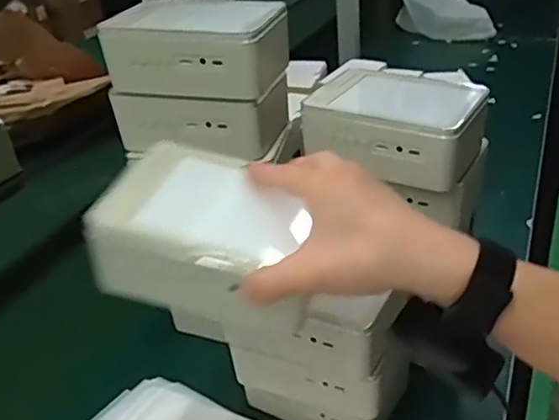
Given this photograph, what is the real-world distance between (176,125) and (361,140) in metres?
0.169

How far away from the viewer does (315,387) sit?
513 millimetres

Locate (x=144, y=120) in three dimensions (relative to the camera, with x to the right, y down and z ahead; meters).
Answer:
(-0.118, -0.078, 0.574)

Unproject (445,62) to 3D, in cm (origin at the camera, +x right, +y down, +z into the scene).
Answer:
(42.1, -36.9, 153.6)

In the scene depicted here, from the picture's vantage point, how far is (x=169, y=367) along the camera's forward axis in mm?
655

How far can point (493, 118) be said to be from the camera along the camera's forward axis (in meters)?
1.219

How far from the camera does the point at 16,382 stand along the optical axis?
2.005 feet

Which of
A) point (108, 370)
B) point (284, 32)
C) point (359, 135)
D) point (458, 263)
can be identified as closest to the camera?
point (458, 263)

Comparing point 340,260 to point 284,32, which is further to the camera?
point 284,32

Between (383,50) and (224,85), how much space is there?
1163 millimetres

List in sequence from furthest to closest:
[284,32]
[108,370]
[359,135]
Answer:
1. [108,370]
2. [284,32]
3. [359,135]

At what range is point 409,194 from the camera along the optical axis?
0.524 meters

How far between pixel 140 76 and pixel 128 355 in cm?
28.9

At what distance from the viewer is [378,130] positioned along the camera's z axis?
497 mm

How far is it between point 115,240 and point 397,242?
16.7cm

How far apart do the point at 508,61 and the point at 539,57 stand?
83mm

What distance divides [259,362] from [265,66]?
25.5 cm

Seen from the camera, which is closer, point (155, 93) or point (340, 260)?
point (340, 260)

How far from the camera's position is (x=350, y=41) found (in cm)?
128.6

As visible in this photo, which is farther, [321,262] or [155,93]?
[155,93]

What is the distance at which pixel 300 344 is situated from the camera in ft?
1.588

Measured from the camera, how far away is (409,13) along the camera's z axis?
1597mm

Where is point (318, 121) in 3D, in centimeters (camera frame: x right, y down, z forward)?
(3.5, -7.3, 52.2)
